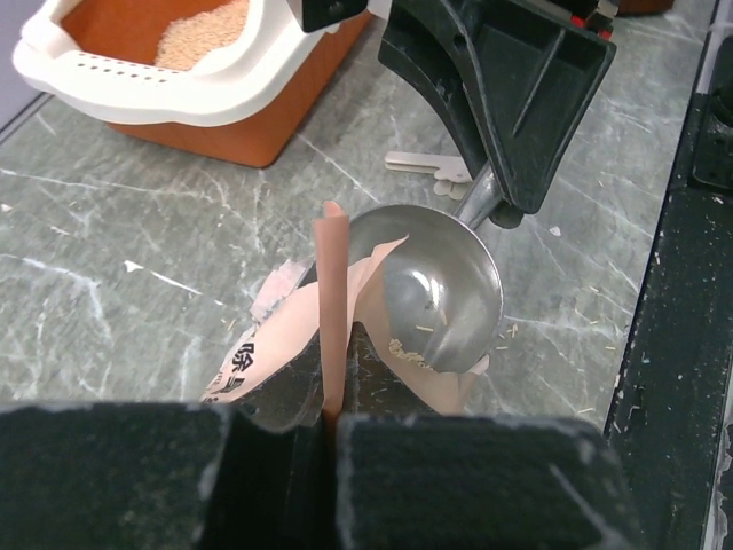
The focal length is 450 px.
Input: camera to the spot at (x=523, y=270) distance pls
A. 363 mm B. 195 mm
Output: A
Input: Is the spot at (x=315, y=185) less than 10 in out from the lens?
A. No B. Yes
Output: A
